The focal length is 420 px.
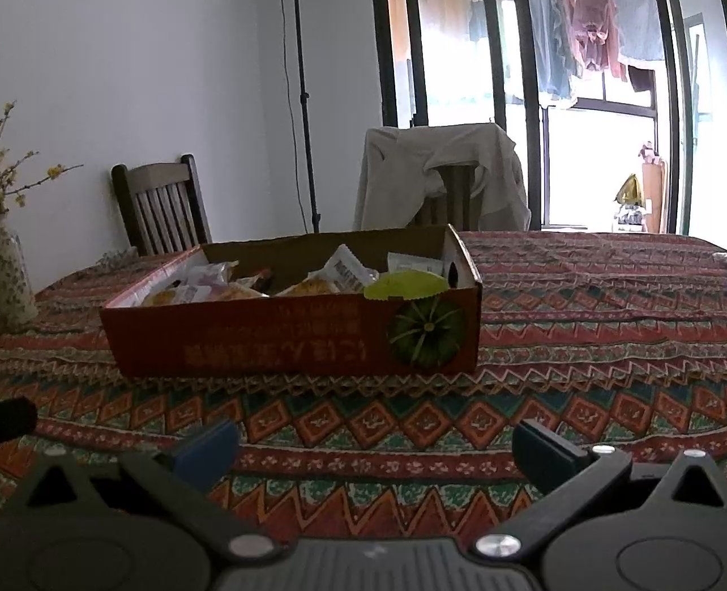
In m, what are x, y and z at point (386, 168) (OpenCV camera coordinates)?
(0.070, -0.400, 1.286)

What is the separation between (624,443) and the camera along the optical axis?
21.1cm

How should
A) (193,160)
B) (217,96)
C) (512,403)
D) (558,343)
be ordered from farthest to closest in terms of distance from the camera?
(217,96) > (193,160) > (558,343) > (512,403)

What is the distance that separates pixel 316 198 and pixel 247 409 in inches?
72.65

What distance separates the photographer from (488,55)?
1.86 metres

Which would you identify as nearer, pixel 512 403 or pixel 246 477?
pixel 246 477

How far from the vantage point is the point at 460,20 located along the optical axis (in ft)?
6.94

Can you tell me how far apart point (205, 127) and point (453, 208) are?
950mm

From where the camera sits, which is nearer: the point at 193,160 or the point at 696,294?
the point at 696,294

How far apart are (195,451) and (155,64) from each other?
138.1cm

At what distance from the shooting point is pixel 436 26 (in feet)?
6.53

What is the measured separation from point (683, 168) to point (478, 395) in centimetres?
246.2

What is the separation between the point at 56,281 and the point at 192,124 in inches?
32.14

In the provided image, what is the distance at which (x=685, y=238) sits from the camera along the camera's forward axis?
0.67m

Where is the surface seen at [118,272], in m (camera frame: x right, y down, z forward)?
(-0.510, -0.054, 0.770)

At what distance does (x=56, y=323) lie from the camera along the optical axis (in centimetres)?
51.7

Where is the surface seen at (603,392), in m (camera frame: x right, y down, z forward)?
(0.174, 0.068, 0.264)

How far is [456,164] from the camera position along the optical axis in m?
1.24

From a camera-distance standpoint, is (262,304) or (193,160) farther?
(193,160)

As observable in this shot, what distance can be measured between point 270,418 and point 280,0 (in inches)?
85.88

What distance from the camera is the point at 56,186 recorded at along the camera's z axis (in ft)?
2.44

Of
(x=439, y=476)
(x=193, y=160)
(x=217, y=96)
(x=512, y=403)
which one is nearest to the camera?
(x=439, y=476)

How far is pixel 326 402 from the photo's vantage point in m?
0.30
